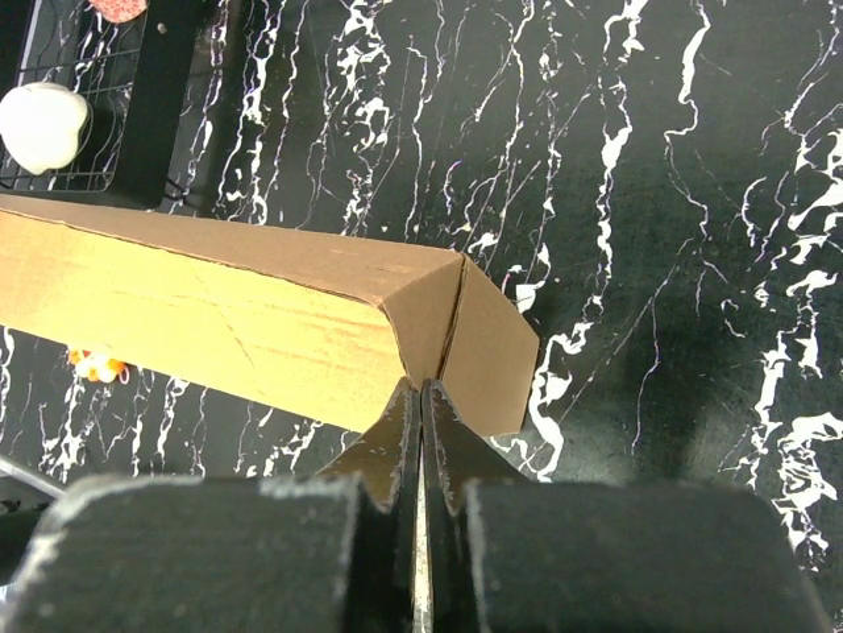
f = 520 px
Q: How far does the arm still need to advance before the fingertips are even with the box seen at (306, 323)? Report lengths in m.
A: About 0.032 meters.
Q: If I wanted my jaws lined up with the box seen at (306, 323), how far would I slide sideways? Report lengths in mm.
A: 39 millimeters left.
